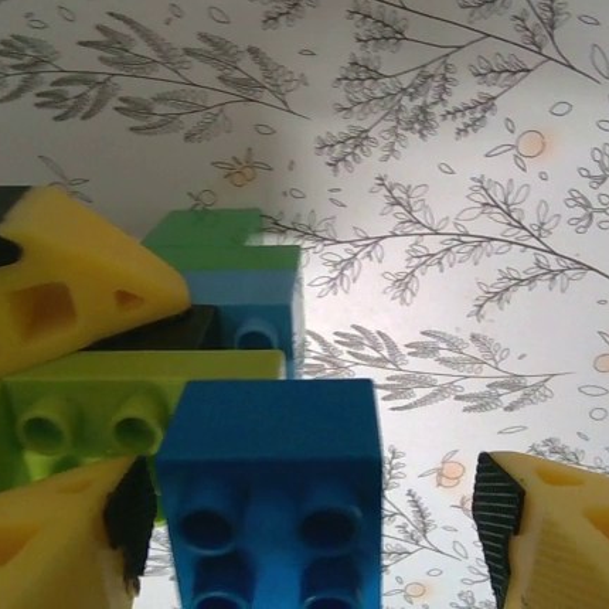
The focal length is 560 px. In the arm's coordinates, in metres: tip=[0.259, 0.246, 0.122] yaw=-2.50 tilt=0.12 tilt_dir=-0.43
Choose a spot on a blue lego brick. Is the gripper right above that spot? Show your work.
Blue lego brick: at (271, 468)
Going straight down, the gripper lands at: (315, 479)
Offset right in the picture ≈ -0.006 m
Offset up in the picture ≈ 0.014 m
Picture right, in the arm's axes = (cos(yaw), sin(yaw)) = (cos(-2.50), sin(-2.50)) = (-0.801, -0.598)
Picture up, in the arm's axes = (-sin(yaw), cos(yaw)) = (0.598, -0.801)
Move = offset right * picture right + offset up * picture up = -0.006 * (-0.801, -0.598) + 0.014 * (0.598, -0.801) = (0.013, -0.008) m
New position = tip + move = (0.259, 0.246) + (0.013, -0.008) = (0.272, 0.238) m
Distance to move = sqrt(0.013^2 + (-0.008)^2) = 0.015 m
Lined up (within 0.02 m)? 0.015 < 0.02, so yes
